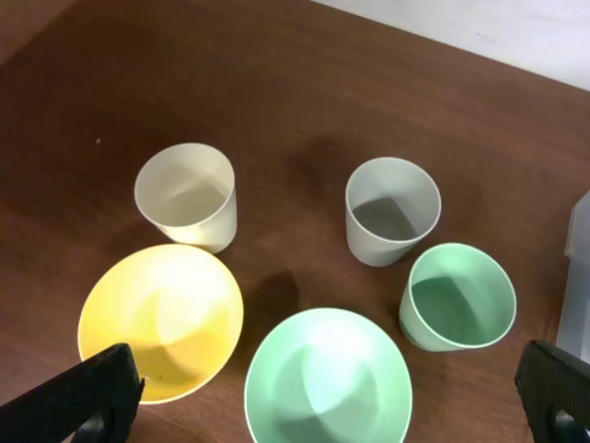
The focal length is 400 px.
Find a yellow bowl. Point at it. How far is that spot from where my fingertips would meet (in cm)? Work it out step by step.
Where the fingertips would meet: at (328, 364), depth: about 9.5 cm
Yellow bowl: at (164, 308), depth: about 34.8 cm
Forward = object depth - fingertip depth = 34.8 - 9.5 = 25.3 cm
Right of the fingertips: about -14.6 cm
Down from the fingertips: about 4.1 cm
Total distance = sqrt(forward^2 + right^2 + down^2) = sqrt(25.3^2 + (-14.6)^2 + 4.1^2) = 29.5 cm
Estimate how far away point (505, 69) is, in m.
0.518
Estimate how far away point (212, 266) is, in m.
0.331
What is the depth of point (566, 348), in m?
0.335
